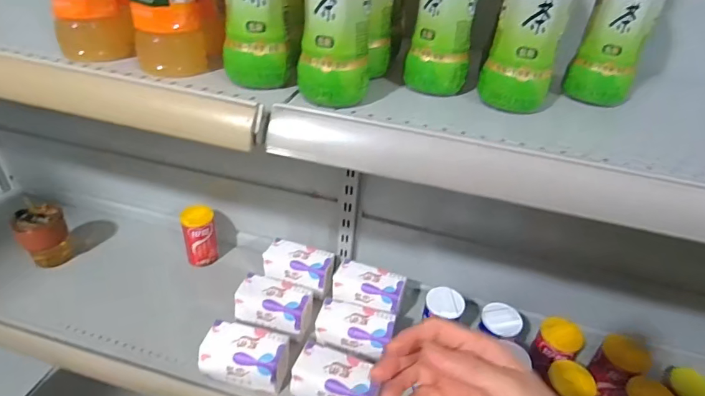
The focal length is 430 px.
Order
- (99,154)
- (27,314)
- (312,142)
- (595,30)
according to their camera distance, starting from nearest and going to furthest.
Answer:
(312,142)
(595,30)
(99,154)
(27,314)

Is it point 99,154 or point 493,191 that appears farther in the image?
point 99,154

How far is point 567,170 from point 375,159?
15.0 centimetres

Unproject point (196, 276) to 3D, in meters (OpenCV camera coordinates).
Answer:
(-0.351, 0.177, 0.967)

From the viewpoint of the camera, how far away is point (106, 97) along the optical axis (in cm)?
39.8

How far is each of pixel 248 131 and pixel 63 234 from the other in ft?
2.46

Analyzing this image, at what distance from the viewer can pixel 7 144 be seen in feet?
3.36

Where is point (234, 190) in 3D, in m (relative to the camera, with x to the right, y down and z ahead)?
(-0.266, -0.016, 0.966)

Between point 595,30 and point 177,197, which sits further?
point 177,197

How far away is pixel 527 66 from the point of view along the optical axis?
0.40 metres

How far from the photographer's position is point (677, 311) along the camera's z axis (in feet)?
2.94

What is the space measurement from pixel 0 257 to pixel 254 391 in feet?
2.77

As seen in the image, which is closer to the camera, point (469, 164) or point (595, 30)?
point (469, 164)

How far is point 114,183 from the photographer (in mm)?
1046

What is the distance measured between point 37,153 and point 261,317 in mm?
729

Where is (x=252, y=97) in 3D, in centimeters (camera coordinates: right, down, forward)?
(-9.6, -9.6, 41.2)

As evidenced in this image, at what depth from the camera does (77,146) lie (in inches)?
39.59

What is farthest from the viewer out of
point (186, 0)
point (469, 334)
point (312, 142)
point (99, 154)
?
point (99, 154)

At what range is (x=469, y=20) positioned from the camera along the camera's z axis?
41.2cm

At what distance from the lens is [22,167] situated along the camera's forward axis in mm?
1056

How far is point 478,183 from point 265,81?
223mm

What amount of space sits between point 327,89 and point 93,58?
270 millimetres

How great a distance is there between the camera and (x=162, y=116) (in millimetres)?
391
